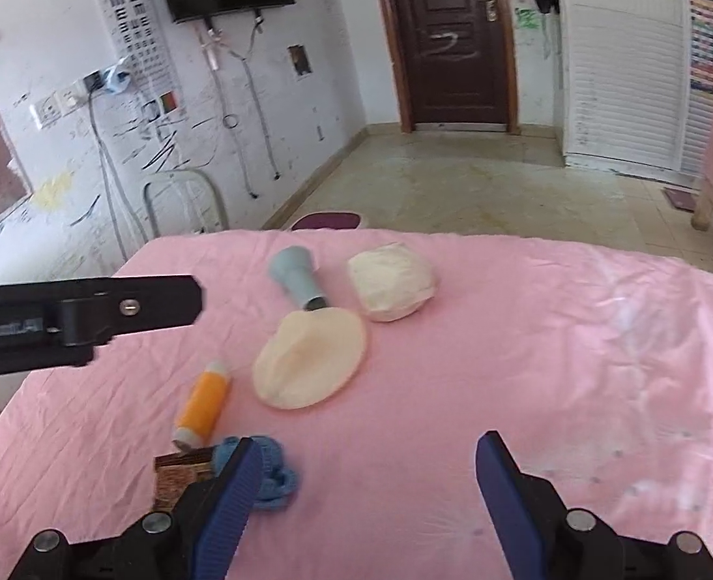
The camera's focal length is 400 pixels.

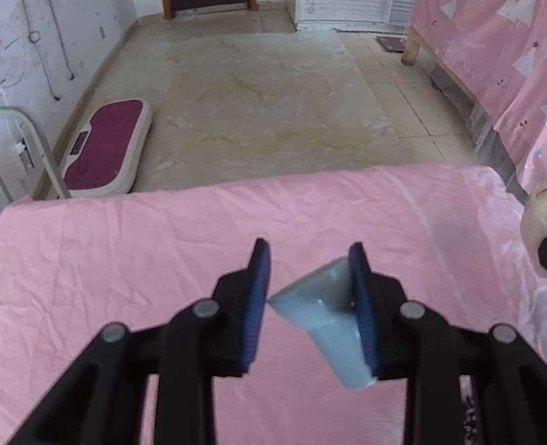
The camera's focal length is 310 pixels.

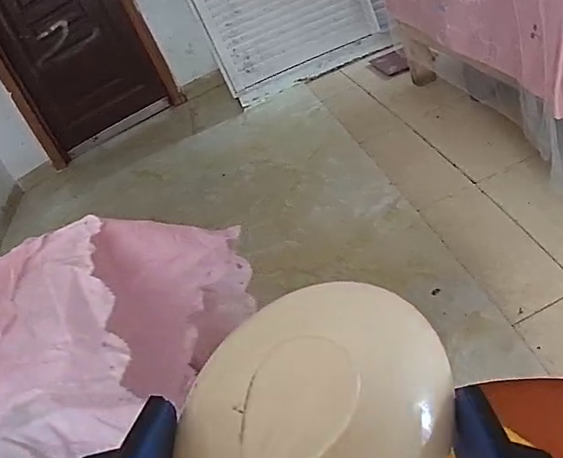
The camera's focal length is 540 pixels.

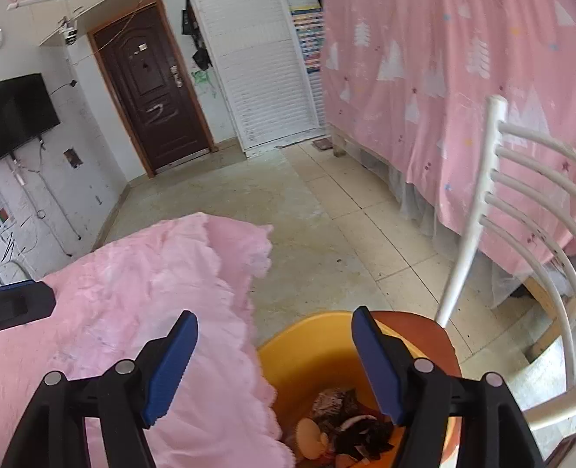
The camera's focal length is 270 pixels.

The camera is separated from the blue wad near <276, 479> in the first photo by 15 centimetres.
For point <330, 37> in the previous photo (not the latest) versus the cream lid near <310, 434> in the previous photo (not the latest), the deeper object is point <330, 37> in the previous photo (not the latest).
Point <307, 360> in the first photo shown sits 21 centimetres from the camera.
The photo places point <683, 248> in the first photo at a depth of 137 centimetres.
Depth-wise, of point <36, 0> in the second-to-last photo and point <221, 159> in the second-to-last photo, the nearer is point <221, 159> in the second-to-last photo.
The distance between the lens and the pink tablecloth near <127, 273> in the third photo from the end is 24 centimetres.
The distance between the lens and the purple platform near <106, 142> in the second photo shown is 123 centimetres.
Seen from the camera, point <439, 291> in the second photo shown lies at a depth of 21 centimetres.
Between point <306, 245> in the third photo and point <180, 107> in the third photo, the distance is 175 centimetres.
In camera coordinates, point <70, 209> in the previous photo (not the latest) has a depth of 246 centimetres.
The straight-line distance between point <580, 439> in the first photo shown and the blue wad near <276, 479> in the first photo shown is 14 centimetres.
